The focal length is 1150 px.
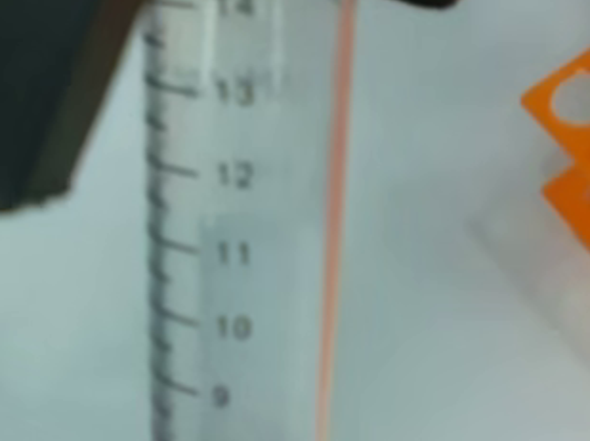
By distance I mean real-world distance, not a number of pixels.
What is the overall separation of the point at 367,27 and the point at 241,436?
343mm

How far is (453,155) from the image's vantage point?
389 mm

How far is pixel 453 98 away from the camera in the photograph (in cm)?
40.0

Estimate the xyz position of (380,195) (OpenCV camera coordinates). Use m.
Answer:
(0.028, -0.008, 0.390)

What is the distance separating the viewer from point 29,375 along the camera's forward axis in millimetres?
394

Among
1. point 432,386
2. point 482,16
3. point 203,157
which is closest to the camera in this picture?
point 203,157

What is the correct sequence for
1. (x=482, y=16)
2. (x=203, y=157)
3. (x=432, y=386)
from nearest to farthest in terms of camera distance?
(x=203, y=157), (x=432, y=386), (x=482, y=16)

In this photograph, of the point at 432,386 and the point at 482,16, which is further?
the point at 482,16

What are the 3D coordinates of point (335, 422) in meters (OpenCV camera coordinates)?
(0.013, 0.063, 0.355)

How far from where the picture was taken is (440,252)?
37.4 cm

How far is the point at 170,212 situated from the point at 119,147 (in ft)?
1.138

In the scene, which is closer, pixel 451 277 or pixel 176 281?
pixel 176 281

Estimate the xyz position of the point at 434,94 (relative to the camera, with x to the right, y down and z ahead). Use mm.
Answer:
(47, -42, 403)

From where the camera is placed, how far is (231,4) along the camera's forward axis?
0.084 meters

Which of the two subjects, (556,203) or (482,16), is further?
(482,16)

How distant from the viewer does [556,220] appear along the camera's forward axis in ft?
1.207

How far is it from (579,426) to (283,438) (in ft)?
0.843

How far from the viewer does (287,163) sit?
0.089m

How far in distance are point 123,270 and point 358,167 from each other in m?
0.090

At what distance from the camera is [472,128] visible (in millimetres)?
392

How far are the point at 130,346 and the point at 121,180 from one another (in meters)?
0.069

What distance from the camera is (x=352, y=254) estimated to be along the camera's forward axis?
1.252 ft

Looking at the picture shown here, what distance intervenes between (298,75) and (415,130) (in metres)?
0.314
